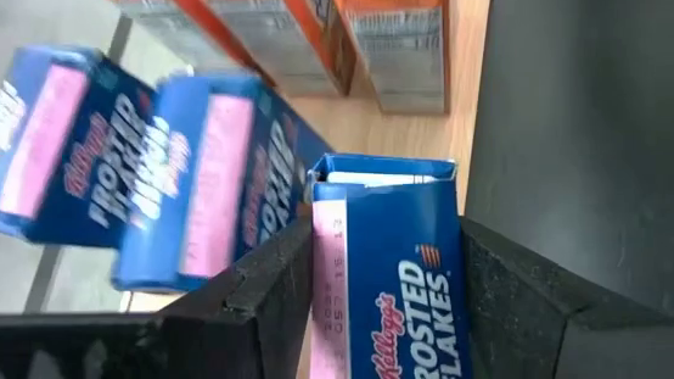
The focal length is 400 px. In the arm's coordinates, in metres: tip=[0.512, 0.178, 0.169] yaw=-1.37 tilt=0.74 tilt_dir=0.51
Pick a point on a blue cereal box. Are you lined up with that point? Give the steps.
Blue cereal box: pixel (388, 304)
Where the gripper would land, going straight down: (384, 232)
Offset right in the picture ≈ 0.003 m
Offset up in the picture ≈ -0.019 m
Picture right, in the arm's axes = (cos(yaw), sin(yaw)) = (cos(-1.37), sin(-1.37)) = (0.199, -0.980)
Picture up, in the arm's axes = (-sin(yaw), cos(yaw)) = (0.980, 0.199)
Move = offset right × picture right + offset up × picture up = 0.003 × (0.199, -0.980) + (-0.019) × (0.980, 0.199) = (-0.018, -0.007) m
New position = tip + move = (0.512, 0.178) + (-0.018, -0.007) = (0.494, 0.171) m
Distance to move = √((-0.018)² + (-0.007)²) = 0.019 m
Lined up (within 0.02 m)? 0.019 < 0.02, so yes
